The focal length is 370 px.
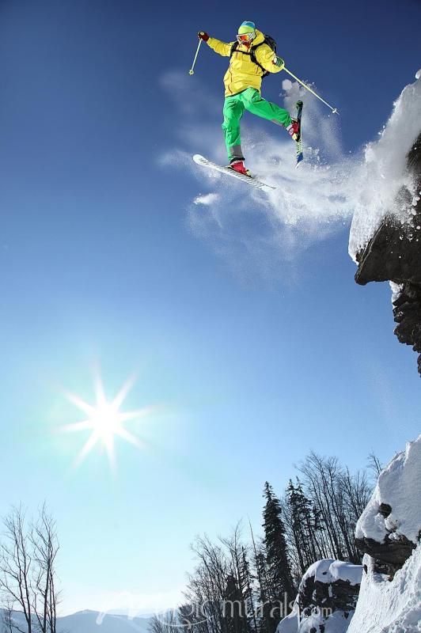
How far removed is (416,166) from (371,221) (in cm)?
109

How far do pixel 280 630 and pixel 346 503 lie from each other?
23.3 meters

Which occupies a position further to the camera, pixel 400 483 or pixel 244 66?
pixel 400 483

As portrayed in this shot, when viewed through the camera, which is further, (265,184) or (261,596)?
(261,596)

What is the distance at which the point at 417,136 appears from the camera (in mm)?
5336

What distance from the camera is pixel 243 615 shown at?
32.6 m

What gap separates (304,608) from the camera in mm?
19141

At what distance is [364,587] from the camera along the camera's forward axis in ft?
31.5

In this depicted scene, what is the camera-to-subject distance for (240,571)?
1384 inches

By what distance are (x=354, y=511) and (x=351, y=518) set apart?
44.1 inches

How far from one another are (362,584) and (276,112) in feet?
38.5

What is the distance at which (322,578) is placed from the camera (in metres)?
18.4

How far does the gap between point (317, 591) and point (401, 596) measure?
1457cm

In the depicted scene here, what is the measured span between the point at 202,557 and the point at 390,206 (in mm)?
40097

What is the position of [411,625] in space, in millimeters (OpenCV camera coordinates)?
(2798, 4294, 5203)

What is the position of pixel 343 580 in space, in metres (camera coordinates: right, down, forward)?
(6.27, 12.49, 17.72)

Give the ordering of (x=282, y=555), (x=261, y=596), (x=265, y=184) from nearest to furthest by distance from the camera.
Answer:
1. (x=265, y=184)
2. (x=282, y=555)
3. (x=261, y=596)

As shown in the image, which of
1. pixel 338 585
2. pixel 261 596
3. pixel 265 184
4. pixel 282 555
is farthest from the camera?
pixel 261 596

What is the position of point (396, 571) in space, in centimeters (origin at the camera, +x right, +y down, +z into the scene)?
(401, 549, 806)

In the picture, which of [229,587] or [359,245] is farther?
[229,587]

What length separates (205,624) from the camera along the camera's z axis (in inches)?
1591

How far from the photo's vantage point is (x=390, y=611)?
6953 mm

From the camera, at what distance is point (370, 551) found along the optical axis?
8883 millimetres
